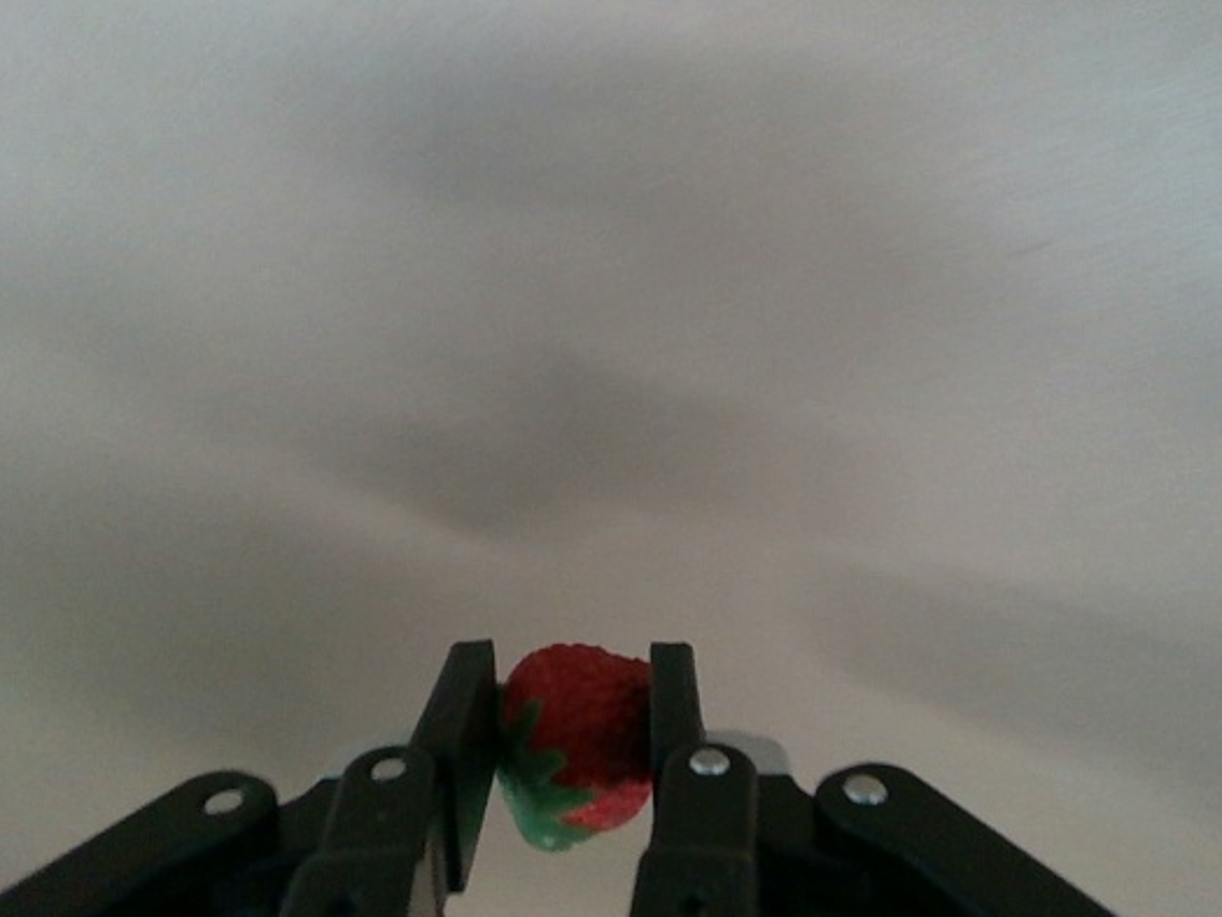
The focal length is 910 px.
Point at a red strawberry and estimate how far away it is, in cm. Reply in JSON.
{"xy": [581, 733], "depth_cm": 14.5}
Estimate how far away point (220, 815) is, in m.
0.105
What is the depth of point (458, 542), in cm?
27.0
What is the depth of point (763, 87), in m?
0.215
